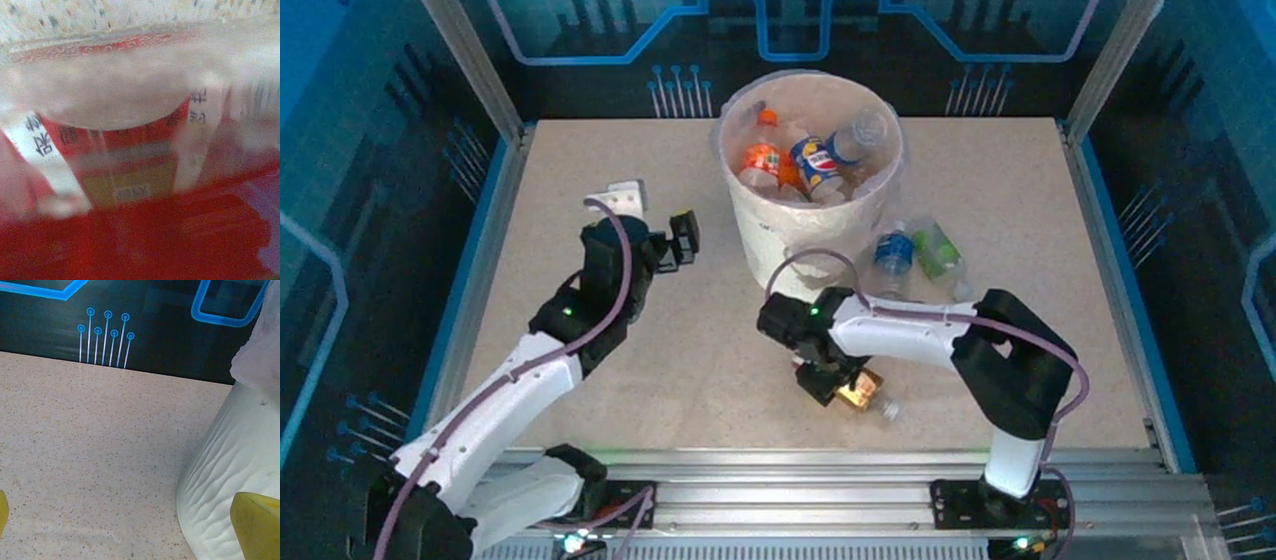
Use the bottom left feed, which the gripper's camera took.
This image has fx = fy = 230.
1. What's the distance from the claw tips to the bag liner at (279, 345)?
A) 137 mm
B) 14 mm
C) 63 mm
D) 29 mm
A) 137 mm
